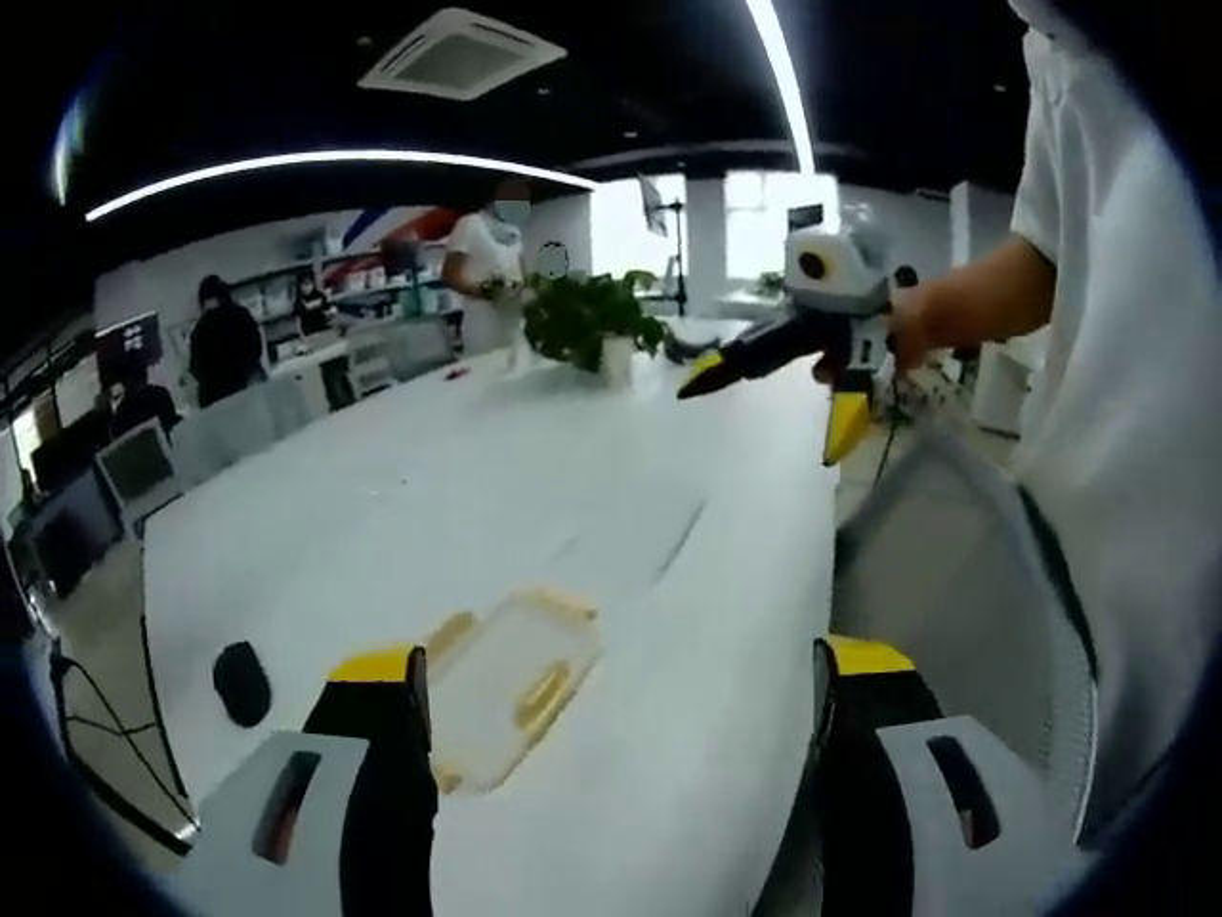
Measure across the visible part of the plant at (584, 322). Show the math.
Real size ≈ 30.3 cm
Opposite edges: (525, 325), (655, 320)
Apparent size = √((655 - 525)² + (325 - 320)²) = 130 px
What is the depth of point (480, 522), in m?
0.472
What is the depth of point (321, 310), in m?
3.580
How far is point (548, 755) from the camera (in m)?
0.219
